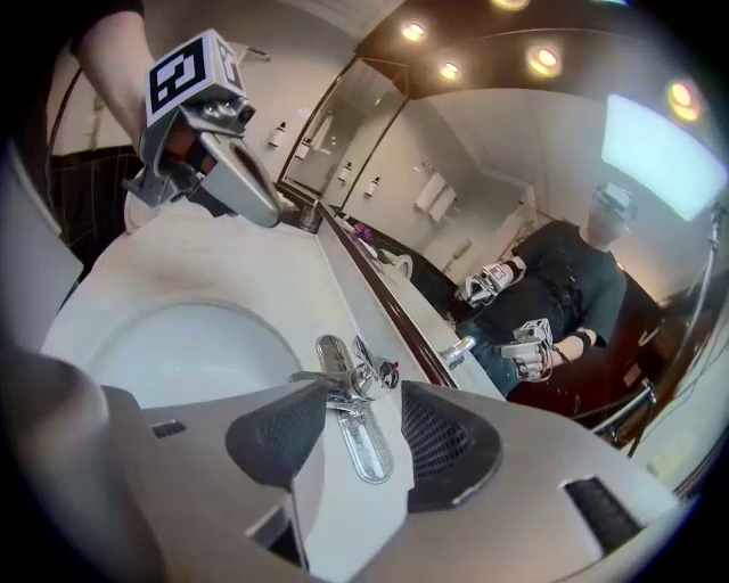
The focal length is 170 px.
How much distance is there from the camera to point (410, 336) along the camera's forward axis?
0.300 m

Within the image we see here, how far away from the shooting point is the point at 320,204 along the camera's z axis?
82.4cm

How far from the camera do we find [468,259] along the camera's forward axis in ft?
5.167

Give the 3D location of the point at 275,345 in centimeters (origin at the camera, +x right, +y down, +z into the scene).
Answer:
(-15.9, 9.0, 27.6)

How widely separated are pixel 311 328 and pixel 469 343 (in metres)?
0.356

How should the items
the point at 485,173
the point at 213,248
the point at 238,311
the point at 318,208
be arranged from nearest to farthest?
1. the point at 238,311
2. the point at 213,248
3. the point at 318,208
4. the point at 485,173

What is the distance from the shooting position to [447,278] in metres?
1.760

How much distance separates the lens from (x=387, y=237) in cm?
166.5

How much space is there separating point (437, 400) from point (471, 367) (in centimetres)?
65.1

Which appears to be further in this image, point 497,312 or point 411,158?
point 411,158

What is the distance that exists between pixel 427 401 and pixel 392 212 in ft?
5.406

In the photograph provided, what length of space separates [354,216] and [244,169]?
1437 millimetres

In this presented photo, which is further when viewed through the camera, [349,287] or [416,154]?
[416,154]

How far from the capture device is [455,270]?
5.494ft

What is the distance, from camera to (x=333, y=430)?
0.211 meters

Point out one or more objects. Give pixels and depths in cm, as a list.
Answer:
- faucet (349, 383): 21.8 cm

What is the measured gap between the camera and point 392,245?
5.657 feet

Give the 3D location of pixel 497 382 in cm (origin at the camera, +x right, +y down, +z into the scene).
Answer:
(57.4, 38.2, 59.7)
